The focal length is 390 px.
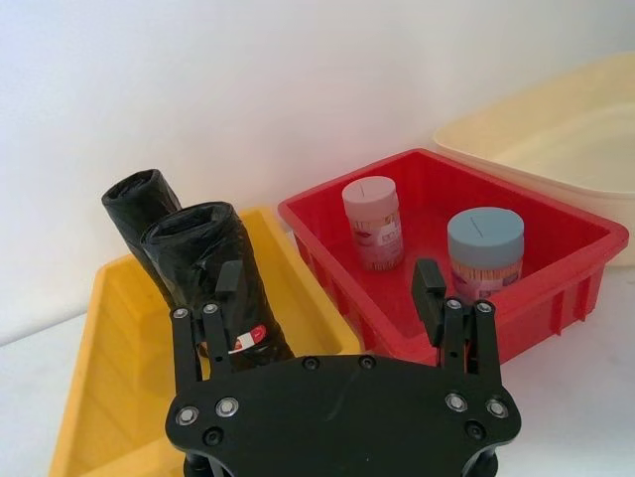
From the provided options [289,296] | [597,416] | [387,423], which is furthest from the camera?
[289,296]

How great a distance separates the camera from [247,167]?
0.48 meters

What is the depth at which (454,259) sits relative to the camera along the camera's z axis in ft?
0.99

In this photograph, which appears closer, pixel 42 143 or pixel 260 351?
pixel 260 351

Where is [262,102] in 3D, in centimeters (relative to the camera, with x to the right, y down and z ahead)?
(-6.2, -15.6, 44.4)

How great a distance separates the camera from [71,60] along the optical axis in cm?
37.2

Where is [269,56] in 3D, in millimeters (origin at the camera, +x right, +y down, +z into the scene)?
(-51, -199, 423)

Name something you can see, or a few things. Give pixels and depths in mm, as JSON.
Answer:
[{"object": "yellow bin", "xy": [100, 339], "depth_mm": 323}]

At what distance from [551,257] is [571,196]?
0.173 feet

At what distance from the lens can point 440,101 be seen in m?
0.52

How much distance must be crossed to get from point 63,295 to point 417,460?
509 mm

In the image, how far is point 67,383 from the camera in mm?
388

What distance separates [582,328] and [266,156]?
14.26 inches

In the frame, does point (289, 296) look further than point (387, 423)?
Yes

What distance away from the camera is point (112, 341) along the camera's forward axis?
0.34 metres

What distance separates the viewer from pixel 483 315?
146 mm

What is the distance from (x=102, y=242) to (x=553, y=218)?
47.1 cm

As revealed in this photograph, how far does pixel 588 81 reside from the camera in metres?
0.57
